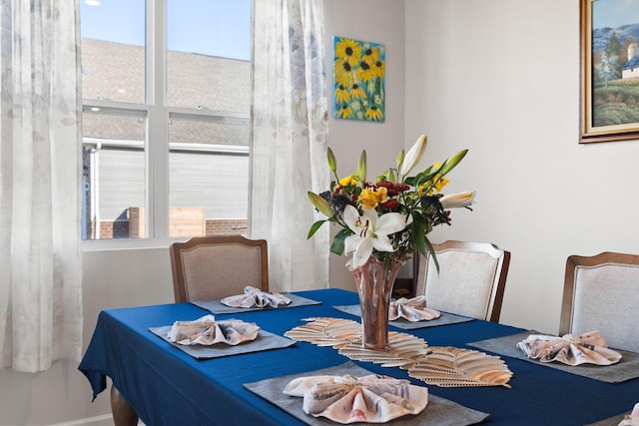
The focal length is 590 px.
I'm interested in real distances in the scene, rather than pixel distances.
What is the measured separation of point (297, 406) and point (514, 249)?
7.48 feet

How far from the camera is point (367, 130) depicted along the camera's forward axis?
3.69 meters

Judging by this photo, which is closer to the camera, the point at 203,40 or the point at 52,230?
the point at 52,230

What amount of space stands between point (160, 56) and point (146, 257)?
1.03 m

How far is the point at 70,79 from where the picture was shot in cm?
269

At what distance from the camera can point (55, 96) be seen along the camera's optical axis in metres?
2.66

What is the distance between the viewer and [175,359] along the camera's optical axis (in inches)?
57.5

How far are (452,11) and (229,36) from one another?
1.32 metres

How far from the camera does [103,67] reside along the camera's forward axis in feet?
9.64

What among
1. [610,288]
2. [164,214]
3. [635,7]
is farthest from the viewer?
[164,214]

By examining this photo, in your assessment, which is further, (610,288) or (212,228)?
(212,228)

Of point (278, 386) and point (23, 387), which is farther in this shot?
point (23, 387)

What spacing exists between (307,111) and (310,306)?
1456 mm

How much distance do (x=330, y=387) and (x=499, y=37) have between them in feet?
8.62

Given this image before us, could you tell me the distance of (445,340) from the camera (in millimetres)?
1663

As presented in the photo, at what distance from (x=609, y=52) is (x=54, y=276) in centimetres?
267

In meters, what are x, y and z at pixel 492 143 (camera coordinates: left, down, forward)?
(-0.94, -0.38, 3.24)

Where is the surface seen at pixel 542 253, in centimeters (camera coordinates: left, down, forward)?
(-111, 20, 296)

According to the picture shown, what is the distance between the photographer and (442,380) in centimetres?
129

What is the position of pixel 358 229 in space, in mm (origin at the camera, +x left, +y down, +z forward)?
(-93, 40, 1404)

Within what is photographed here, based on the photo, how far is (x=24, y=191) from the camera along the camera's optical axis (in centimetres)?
256

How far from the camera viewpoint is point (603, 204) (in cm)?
268

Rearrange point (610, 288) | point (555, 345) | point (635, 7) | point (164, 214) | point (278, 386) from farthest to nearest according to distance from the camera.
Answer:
point (164, 214) → point (635, 7) → point (610, 288) → point (555, 345) → point (278, 386)
